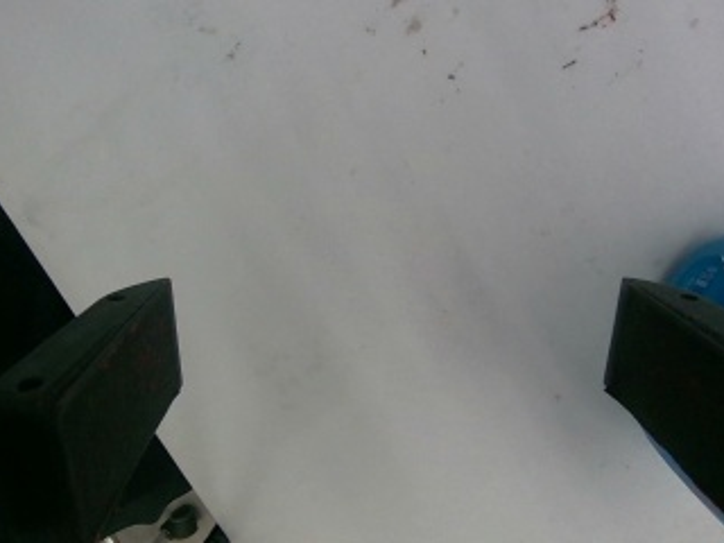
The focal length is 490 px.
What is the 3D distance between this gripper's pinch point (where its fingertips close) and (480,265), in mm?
94

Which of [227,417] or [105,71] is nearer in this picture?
[105,71]

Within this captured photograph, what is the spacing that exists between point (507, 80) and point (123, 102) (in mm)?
149

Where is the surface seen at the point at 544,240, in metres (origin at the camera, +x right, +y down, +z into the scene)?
(0.070, -0.012, 0.192)

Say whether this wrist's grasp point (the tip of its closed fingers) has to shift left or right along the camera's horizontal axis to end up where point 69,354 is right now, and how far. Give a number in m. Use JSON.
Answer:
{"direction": "left", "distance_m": 0.046}

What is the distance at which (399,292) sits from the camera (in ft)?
0.661

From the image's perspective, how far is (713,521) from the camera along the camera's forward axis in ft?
0.687

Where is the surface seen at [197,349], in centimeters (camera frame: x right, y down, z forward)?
(-7.2, 3.4, 21.5)

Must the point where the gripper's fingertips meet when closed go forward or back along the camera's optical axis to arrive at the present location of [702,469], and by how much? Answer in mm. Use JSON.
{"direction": "back", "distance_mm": 36}

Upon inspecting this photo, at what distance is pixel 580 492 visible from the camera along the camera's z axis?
212mm

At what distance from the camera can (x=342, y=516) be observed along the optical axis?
0.740 feet

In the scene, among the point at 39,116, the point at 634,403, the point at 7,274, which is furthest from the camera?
the point at 7,274

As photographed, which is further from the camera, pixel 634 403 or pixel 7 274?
pixel 7 274

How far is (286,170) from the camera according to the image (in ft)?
0.637

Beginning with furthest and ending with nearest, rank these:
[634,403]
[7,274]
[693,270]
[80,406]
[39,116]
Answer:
[7,274] → [39,116] → [693,270] → [634,403] → [80,406]

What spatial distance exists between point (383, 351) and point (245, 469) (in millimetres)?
87

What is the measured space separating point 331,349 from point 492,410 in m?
0.072

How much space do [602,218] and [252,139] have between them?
0.138 metres

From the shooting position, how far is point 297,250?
0.201 metres

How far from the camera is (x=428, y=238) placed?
0.641 ft

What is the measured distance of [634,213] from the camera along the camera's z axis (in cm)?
18.7

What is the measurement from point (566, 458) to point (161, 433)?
7.10 inches

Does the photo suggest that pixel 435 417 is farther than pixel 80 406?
Yes

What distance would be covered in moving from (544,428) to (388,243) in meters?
0.102

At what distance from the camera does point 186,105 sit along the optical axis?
7.54 inches

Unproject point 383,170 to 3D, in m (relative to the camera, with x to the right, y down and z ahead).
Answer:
(0.008, -0.039, 0.191)

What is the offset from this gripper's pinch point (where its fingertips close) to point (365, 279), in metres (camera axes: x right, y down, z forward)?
(-0.004, -0.003, 0.089)
